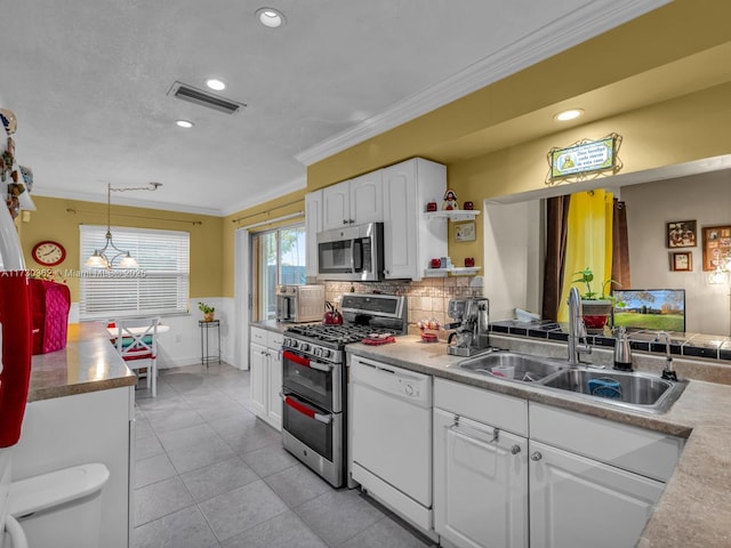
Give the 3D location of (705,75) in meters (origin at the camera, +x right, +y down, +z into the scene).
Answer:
(1.42, -0.83, 1.59)

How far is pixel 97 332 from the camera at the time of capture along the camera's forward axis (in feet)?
9.33

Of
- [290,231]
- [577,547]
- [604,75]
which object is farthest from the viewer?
[290,231]

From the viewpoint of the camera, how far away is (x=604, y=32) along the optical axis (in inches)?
65.6

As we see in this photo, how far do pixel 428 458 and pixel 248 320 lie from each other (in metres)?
4.50

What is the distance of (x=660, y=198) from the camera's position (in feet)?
7.48

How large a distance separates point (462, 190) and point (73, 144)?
327 cm

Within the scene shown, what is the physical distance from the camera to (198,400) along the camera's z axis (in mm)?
4340

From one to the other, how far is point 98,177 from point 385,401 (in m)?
4.17

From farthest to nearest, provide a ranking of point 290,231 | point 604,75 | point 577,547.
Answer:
point 290,231
point 604,75
point 577,547

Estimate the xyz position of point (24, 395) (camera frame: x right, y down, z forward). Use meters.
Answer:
(-0.78, 0.28, 0.88)

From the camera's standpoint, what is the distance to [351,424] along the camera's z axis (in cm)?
247

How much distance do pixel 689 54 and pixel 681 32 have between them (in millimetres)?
101

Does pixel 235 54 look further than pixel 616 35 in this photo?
Yes

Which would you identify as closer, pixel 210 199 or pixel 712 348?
pixel 712 348

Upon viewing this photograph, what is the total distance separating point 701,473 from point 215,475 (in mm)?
2784

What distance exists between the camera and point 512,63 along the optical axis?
1.97m

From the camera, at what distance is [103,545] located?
4.79 ft

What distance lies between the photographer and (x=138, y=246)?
18.2ft

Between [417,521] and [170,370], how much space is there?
4.84m

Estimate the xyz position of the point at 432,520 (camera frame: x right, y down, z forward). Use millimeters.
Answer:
(343, 1264, 1957)

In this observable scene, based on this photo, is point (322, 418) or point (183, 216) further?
point (183, 216)

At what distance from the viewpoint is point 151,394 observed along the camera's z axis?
449 centimetres
